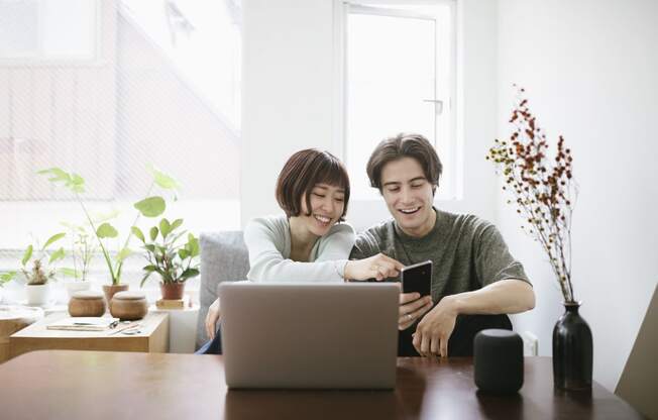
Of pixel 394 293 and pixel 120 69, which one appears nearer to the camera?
pixel 394 293

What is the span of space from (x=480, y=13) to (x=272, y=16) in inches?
40.6

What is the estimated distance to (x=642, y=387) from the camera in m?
1.63

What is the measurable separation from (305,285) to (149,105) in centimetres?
251

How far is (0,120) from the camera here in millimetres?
3430

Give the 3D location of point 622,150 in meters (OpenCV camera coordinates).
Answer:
(0.84, -0.17, 1.83)

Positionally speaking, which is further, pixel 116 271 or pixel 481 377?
pixel 116 271

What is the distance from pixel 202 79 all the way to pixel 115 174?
0.69 m

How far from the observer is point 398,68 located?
3416 millimetres

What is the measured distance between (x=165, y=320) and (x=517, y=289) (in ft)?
5.36

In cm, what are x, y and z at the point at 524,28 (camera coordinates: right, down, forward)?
(84, -78, 275)

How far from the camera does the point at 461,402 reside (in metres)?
1.19

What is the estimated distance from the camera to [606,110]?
1.93 m

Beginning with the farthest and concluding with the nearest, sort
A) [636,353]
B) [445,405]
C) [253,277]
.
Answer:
[253,277]
[636,353]
[445,405]

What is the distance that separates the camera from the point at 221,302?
121 cm

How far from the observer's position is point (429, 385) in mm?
1304

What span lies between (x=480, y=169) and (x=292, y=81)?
3.37 feet

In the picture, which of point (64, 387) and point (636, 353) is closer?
point (64, 387)

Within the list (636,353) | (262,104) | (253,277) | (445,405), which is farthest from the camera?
(262,104)

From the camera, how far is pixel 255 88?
3145 mm

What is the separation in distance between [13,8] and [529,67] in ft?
8.80

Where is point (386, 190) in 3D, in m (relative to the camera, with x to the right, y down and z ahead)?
(0.20, -0.07, 2.20)

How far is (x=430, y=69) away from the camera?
344cm
